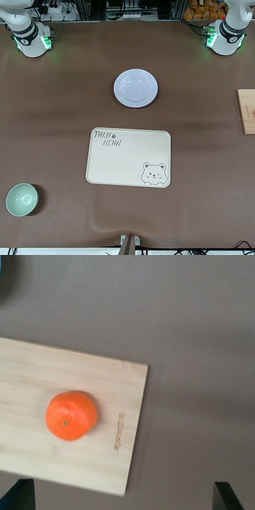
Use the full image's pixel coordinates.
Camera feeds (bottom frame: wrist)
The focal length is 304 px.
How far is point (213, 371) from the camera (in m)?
0.47
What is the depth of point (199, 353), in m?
0.46
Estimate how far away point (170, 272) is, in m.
0.43
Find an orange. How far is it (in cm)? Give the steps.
Location: (71, 415)
Opposite edges: (52, 433), (90, 396)
Size in the image = sqrt((90 - 52)^2 + (433 - 396)^2) = 53 px
True size ≈ 7.8 cm
Depth = focal length * true size / size in the image = 304 * 7.8 / 53 = 44.7 cm
